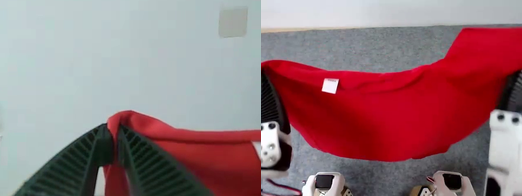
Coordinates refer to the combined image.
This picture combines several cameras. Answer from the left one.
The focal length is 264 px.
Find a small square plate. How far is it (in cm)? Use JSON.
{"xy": [234, 22], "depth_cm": 56.0}
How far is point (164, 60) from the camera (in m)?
0.582
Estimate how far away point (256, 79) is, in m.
0.578
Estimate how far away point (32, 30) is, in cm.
57.0
